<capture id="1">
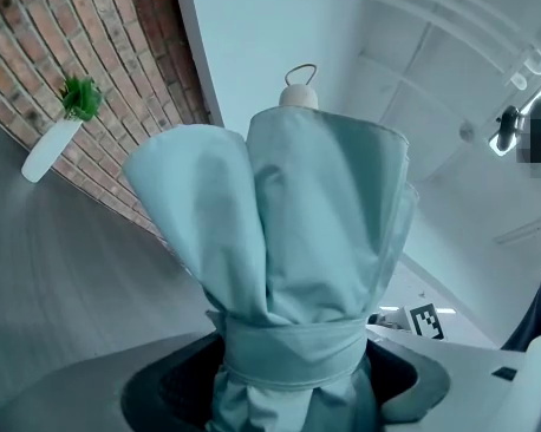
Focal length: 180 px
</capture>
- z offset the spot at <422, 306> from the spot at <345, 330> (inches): 4
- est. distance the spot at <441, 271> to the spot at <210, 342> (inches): 92
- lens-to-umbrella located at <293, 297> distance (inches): 2
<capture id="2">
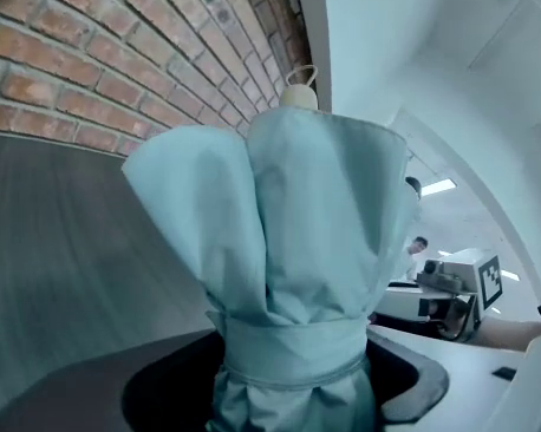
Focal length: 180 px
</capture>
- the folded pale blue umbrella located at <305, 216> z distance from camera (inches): 3
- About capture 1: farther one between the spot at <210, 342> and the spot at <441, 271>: spot at <441, 271>
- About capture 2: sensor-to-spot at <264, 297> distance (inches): 3
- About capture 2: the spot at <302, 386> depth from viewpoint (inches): 2
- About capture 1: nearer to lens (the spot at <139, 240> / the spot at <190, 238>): spot at <190, 238>
